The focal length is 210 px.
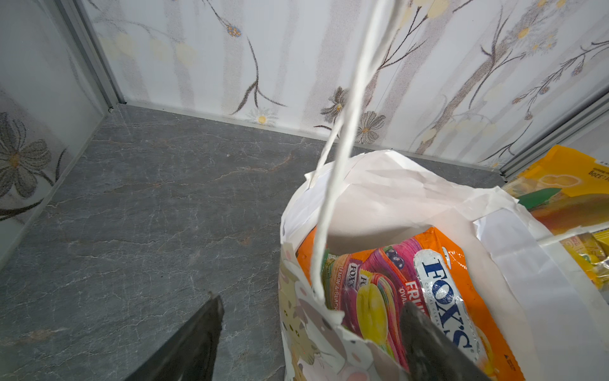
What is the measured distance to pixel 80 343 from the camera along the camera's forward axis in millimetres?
244

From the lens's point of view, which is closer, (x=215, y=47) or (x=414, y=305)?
(x=414, y=305)

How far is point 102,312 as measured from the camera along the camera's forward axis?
26.4cm

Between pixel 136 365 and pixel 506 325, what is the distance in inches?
15.42

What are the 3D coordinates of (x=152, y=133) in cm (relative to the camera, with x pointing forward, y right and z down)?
(42.3, -31.8, -10.3)

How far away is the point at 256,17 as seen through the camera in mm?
388

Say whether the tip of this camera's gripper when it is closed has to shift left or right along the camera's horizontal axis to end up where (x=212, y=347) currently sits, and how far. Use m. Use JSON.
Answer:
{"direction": "left", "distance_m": 0.039}

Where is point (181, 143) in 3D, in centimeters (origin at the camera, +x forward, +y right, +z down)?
(43.0, -26.3, -8.6)

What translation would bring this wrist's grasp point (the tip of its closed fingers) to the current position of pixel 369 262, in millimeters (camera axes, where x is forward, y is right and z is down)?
(121, 60, 19)

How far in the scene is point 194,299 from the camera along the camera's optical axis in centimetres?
29.6

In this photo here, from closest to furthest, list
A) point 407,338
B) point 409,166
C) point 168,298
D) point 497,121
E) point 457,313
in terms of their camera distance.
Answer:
point 407,338 < point 409,166 < point 457,313 < point 168,298 < point 497,121

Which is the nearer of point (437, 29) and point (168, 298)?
point (168, 298)

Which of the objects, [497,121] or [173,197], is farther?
[497,121]

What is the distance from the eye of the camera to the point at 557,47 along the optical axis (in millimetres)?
485

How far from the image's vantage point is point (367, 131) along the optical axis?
1.996ft

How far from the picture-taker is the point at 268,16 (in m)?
0.389

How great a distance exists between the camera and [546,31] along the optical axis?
0.456 m

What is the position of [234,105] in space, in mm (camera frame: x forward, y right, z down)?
(511, -185, -186)

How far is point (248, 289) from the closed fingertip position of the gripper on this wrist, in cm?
26.4

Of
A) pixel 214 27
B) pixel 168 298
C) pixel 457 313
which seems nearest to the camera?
pixel 457 313

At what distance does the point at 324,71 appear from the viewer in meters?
0.474

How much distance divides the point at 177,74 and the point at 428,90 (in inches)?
22.84

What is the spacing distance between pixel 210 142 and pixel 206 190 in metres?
0.116

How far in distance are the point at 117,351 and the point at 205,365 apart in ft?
0.907

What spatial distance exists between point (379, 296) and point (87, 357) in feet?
1.083

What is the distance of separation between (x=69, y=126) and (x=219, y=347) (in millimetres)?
440

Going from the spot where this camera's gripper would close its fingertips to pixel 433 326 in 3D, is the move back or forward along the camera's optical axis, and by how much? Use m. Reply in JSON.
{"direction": "back", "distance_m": 0.017}
